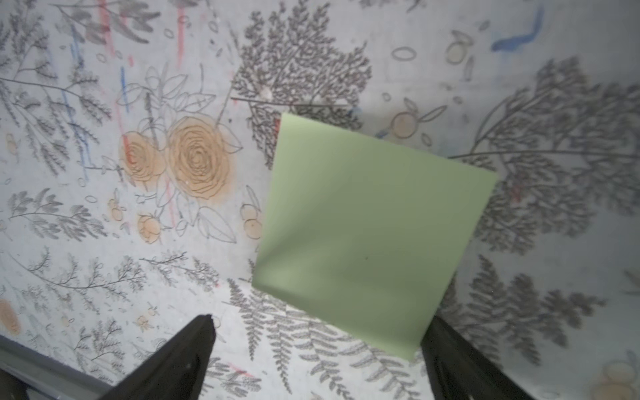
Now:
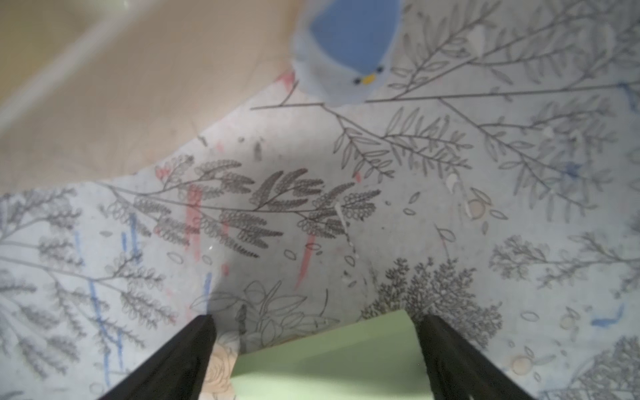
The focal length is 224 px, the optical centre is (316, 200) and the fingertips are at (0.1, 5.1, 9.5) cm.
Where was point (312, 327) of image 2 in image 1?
[196, 106]
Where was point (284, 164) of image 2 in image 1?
out of view
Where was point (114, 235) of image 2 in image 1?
[66, 47]
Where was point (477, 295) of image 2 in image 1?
[337, 37]
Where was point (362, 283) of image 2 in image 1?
[227, 50]
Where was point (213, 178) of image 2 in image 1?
out of view
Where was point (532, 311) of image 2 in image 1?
[405, 45]
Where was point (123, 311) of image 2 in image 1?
[82, 113]
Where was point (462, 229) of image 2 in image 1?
out of view
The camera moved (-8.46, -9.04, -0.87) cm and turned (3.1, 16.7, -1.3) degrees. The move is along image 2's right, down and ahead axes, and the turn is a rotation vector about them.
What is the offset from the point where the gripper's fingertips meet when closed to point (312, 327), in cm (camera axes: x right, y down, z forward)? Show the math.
In image 1: (196, 106)
Lens distortion: small
Without the rotation = (196, 106) rotated by (-3.1, -16.7, 1.3) degrees = (101, 96)
Shift in y = 96 − 327 = -231 px
Pixels from centre = 96 − 200 = -104 px
Depth = (focal length × move down − pixels from centre × move ahead) / shift = (224 × (-9.04) − (-104) × (-0.87)) / (-231) = (-2024.96 − 90.48) / (-231) = -2115.44 / (-231) = 9.2 cm
Right of the camera ≈ -0.2 cm
Down from the camera ≈ 4.8 cm
Offset = (right, down, depth) − fingertips = (-0.2, 4.8, 9.2) − (0.1, 5.1, 9.5) = (-0.3, -0.3, -0.3) cm
Between the fingers? yes
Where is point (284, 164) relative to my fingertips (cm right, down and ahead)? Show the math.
In image 1: out of view, so can't triangulate
Depth ≈ 8.7 cm
Right of the camera = (x − centre x) × depth / focal length = (284 − 316) × 8.7 / 224 = -1.2 cm
Down from the camera = (y − centre y) × depth / focal length = (164 − 200) × 8.7 / 224 = -1.4 cm
Offset = (right, down, depth) − fingertips = (-1.2, -1.4, 8.7) − (0.1, 5.1, 9.5) = (-1.3, -6.5, -0.8) cm
Between the fingers? no
